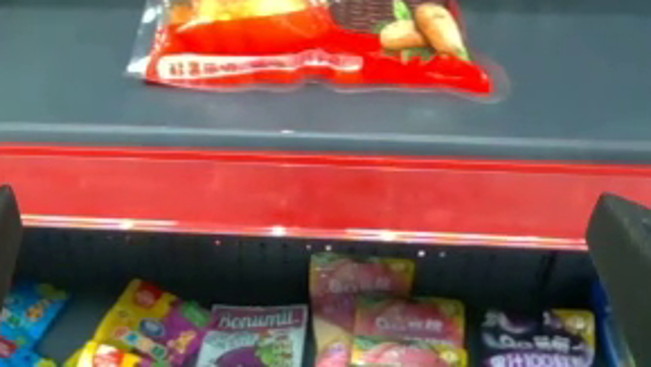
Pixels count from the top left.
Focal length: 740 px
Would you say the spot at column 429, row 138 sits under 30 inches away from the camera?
yes
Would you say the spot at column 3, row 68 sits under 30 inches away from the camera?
yes
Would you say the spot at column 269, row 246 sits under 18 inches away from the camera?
no
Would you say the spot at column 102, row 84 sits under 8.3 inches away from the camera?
no
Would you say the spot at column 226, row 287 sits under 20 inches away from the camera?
no
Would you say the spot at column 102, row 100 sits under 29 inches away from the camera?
yes
